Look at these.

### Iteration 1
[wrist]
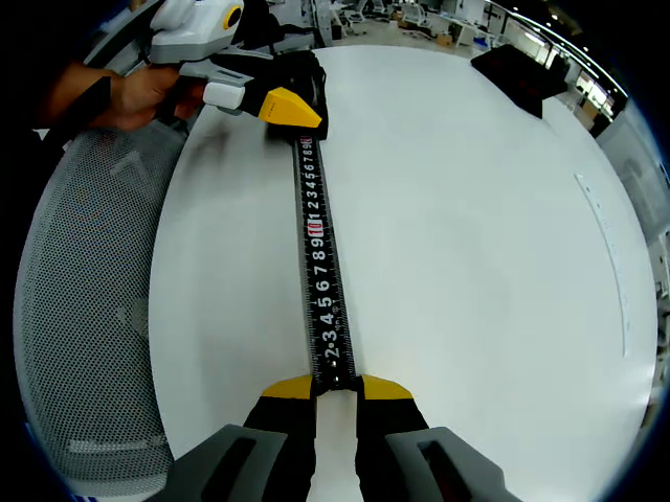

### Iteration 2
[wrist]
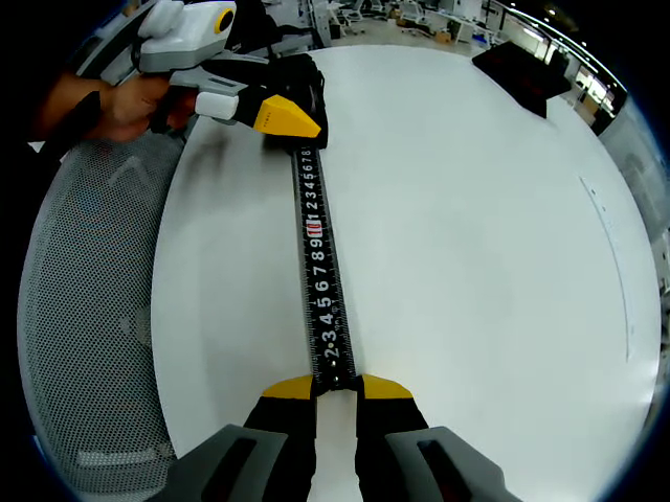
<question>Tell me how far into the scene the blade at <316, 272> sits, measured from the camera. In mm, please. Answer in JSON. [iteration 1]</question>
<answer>{"answer_mm": 125}</answer>
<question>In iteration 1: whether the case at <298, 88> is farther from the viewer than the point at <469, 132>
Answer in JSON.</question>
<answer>{"answer": false}</answer>
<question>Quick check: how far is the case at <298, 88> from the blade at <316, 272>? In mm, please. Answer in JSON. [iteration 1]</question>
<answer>{"answer_mm": 158}</answer>
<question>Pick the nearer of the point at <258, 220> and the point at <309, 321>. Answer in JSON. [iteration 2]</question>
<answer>{"answer": "point at <309, 321>"}</answer>
